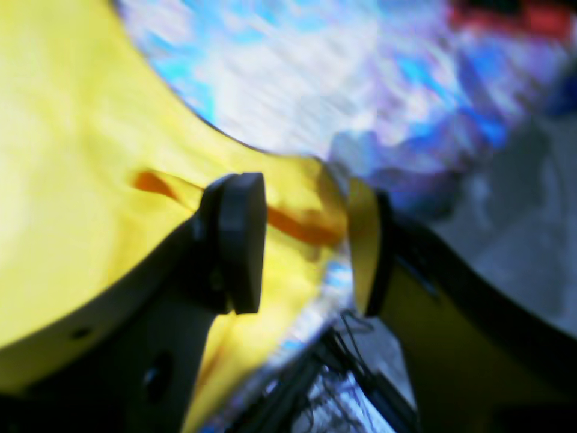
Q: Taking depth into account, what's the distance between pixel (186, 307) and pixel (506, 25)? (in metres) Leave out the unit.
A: 0.184
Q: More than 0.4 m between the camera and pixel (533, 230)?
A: yes
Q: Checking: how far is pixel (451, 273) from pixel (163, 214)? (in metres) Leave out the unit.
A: 0.200
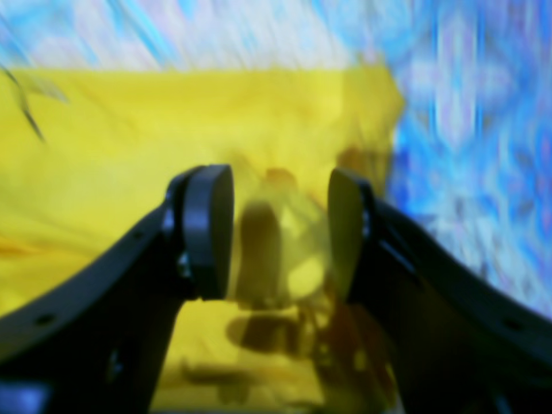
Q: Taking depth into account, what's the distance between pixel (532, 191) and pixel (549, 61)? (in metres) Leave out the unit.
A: 0.093
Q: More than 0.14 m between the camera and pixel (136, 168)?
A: yes
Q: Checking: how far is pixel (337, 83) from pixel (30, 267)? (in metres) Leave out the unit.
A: 0.232
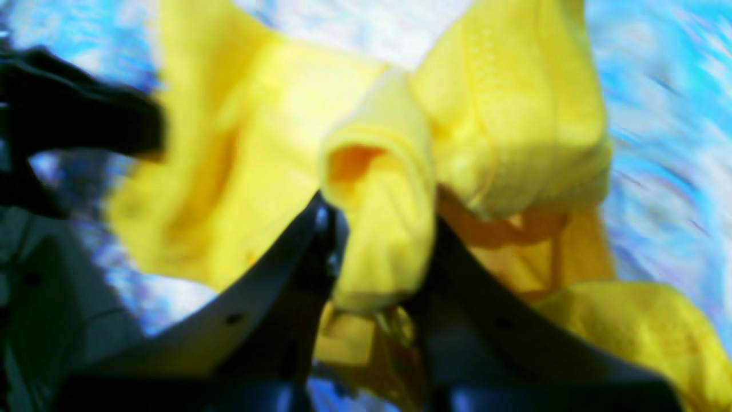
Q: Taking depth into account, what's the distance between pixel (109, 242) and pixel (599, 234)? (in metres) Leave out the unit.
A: 0.376
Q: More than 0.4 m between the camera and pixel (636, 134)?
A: no
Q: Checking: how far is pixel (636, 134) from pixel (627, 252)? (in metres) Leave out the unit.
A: 0.067
